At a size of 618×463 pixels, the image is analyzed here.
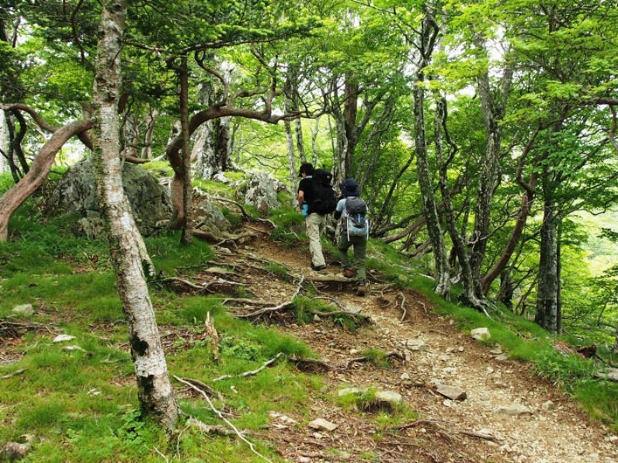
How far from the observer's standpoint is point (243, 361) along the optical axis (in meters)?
6.47

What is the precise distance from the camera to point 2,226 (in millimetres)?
9736

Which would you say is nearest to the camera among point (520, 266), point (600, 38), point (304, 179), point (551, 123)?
point (600, 38)

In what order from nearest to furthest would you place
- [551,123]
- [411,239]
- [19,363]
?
[19,363]
[551,123]
[411,239]

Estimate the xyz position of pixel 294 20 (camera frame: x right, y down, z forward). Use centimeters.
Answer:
(-31, -453, 838)

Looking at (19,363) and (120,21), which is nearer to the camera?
(120,21)

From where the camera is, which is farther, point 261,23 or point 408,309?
point 408,309

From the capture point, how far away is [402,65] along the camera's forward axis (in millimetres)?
12756

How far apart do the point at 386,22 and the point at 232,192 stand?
880 cm

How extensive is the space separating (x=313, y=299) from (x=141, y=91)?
6411 mm

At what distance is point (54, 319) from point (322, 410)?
4714 millimetres

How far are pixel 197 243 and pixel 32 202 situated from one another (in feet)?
16.3

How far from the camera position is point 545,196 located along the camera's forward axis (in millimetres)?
12082

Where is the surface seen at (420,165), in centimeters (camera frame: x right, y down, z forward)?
(295, -175, 1041)

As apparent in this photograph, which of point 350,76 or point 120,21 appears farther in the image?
point 350,76

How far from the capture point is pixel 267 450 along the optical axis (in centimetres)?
456

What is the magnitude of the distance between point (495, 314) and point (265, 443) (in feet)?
27.4

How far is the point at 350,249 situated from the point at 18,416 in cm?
1123

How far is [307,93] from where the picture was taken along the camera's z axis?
1564cm

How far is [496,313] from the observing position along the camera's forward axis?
11029 millimetres

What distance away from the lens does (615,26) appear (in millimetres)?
7964

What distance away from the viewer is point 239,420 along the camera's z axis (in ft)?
16.5

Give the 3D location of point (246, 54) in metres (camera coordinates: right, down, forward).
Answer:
(-1.93, -5.57, 12.38)
